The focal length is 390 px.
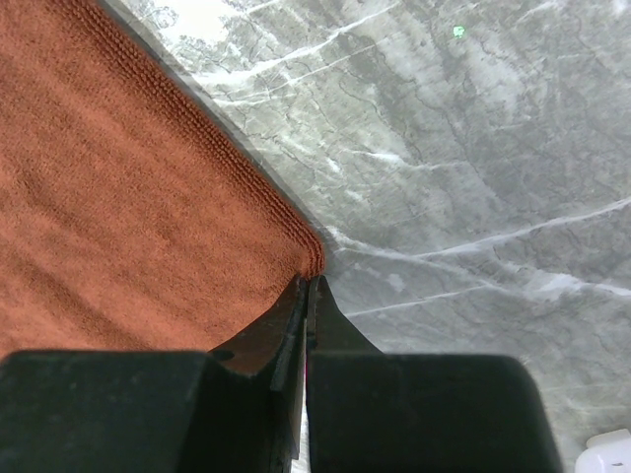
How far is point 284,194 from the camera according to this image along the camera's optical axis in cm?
13.1

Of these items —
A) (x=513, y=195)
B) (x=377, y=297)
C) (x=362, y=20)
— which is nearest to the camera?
(x=362, y=20)

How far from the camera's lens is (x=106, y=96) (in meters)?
0.117

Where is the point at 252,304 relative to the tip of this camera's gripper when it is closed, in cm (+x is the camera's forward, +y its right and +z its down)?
(0.9, -2.3, 1.0)

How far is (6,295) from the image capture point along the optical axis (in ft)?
0.554

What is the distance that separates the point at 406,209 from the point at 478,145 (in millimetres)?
29

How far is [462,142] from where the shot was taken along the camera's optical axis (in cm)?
11.2

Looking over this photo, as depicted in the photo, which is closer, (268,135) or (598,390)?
(268,135)

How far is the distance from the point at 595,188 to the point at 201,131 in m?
0.120

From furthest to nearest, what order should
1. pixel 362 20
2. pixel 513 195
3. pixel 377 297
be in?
pixel 377 297 > pixel 513 195 > pixel 362 20

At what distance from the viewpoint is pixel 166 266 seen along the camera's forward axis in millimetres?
152

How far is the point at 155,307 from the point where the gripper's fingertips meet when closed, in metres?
0.070

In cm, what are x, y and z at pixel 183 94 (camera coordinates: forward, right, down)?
(11.5, -4.2, -4.2)

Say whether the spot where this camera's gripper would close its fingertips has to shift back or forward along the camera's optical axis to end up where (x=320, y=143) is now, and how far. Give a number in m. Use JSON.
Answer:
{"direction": "back", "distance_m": 0.030}

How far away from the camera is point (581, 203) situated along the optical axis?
0.387 ft

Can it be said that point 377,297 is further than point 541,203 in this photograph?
Yes

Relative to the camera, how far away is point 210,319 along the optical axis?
16.7cm

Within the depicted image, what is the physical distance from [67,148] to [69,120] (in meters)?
0.010

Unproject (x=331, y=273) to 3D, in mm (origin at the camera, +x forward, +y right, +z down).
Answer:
(147, 3, 15)

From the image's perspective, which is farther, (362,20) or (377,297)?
(377,297)

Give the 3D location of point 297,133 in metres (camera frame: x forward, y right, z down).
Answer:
(0.118, -0.008, -0.031)

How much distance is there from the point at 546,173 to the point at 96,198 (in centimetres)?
14.9

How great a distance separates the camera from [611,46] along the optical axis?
0.094 meters

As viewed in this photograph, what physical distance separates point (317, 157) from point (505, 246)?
7.0 centimetres

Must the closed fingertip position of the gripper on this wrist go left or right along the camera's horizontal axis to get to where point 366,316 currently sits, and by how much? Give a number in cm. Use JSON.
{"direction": "right", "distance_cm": 2.3}

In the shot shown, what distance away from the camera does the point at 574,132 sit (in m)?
0.106

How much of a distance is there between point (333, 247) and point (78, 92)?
3.74 inches
